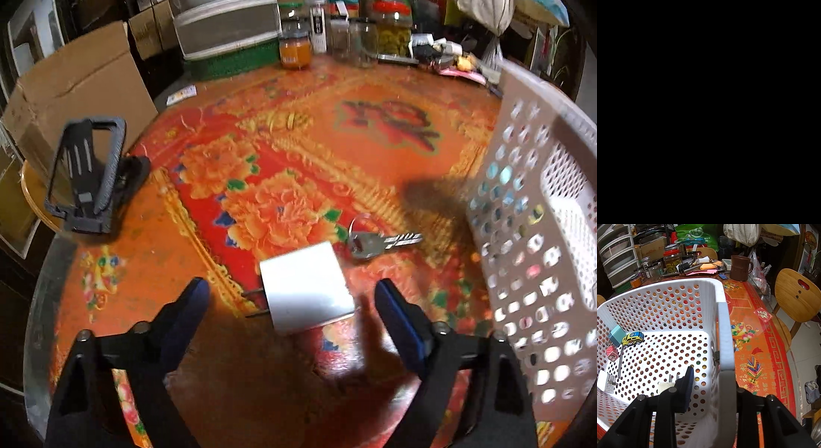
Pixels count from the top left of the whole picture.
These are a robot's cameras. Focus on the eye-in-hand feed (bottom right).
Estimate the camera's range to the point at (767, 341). 22.8 cm.
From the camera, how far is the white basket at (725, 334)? 8.0 cm.
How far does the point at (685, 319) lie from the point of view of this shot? 21.3 cm.
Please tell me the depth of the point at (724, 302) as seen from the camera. 10.4 cm.
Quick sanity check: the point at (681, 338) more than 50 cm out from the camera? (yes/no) No.
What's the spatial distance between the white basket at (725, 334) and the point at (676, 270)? 56.1 cm.
